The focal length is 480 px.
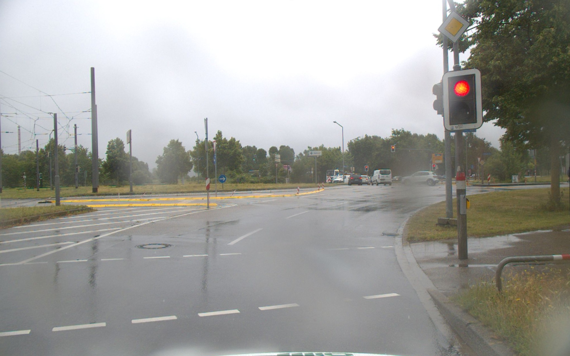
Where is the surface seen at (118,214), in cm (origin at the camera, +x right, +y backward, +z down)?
(-630, -1766, 137)

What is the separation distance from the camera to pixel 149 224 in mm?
14335

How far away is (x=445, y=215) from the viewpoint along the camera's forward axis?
1543cm

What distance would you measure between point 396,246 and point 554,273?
16.4ft

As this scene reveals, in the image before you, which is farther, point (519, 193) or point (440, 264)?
point (519, 193)

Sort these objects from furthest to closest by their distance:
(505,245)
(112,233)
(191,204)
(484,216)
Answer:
1. (191,204)
2. (484,216)
3. (112,233)
4. (505,245)

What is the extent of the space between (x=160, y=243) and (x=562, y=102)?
14.4 metres

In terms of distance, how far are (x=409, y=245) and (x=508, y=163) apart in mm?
63015

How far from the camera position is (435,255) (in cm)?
879

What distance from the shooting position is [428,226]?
41.5 ft

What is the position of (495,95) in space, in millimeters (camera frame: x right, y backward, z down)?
(7181, -16728, -2664)

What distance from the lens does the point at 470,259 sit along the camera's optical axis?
8.35 metres

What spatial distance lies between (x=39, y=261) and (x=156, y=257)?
189 cm

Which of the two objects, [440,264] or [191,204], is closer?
[440,264]

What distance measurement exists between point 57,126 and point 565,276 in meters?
18.2

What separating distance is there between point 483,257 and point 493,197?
17.2 metres

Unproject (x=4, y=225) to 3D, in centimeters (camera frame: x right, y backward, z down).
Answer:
(-769, -1292, 130)

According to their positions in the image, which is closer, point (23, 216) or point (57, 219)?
point (23, 216)

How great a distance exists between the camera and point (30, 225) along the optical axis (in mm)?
13993

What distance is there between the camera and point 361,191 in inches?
1318

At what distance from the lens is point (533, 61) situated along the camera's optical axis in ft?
47.9

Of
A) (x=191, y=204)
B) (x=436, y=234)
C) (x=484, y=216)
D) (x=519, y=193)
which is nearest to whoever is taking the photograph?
(x=436, y=234)

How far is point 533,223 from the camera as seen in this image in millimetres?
12933
